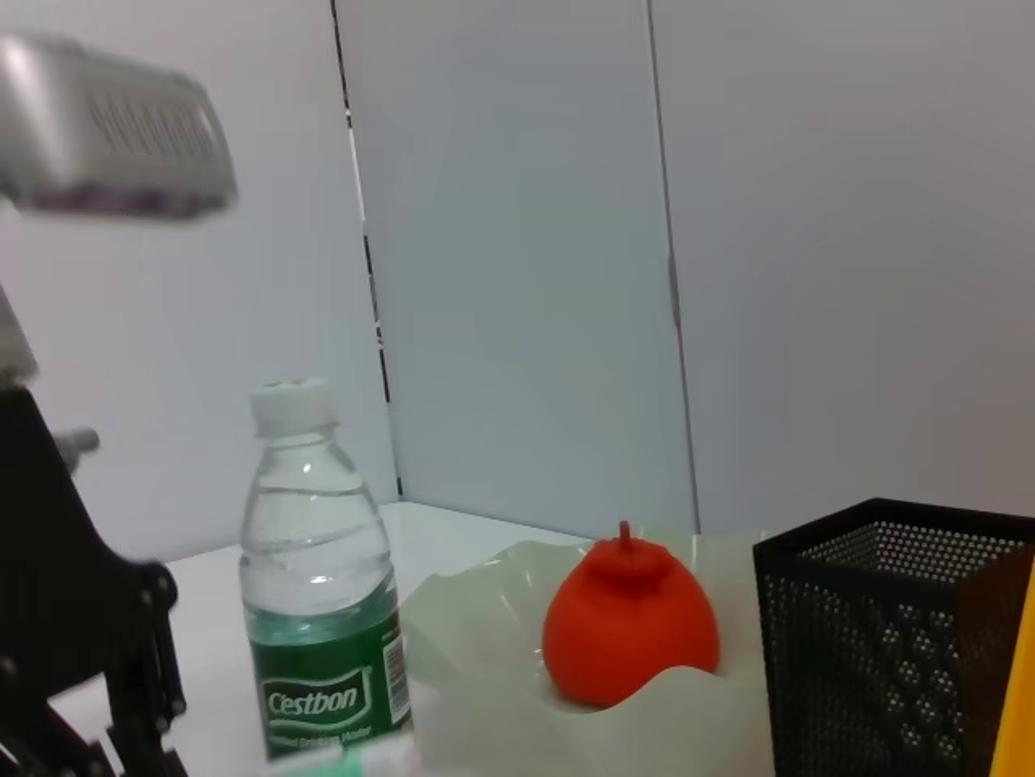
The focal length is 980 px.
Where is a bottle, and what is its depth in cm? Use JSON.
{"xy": [319, 585], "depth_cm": 37.7}
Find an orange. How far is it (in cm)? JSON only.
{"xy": [629, 633], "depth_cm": 45.6}
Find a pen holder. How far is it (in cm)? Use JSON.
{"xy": [898, 640], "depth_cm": 29.2}
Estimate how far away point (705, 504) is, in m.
0.669
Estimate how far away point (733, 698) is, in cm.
36.4
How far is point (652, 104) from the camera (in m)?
0.645
